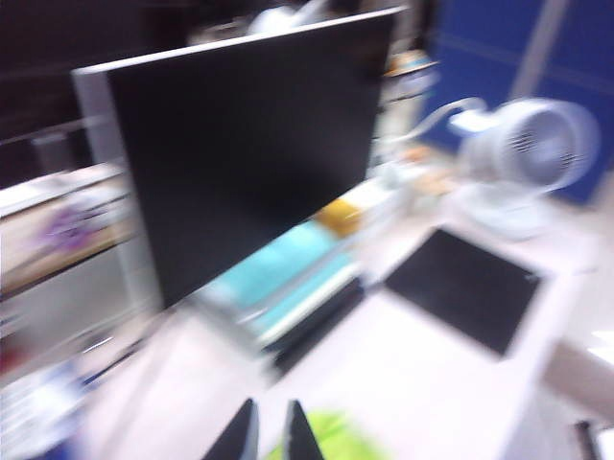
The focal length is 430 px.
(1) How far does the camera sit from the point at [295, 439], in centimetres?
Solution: approx. 8.2 cm
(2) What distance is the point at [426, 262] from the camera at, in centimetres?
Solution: approx. 96.8 cm
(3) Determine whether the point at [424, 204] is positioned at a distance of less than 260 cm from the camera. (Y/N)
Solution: Y
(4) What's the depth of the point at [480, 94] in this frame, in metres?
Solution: approx. 1.212 m
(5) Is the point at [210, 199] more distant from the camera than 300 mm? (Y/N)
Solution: Y
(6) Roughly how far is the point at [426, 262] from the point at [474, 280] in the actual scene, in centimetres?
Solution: approx. 10.6 cm
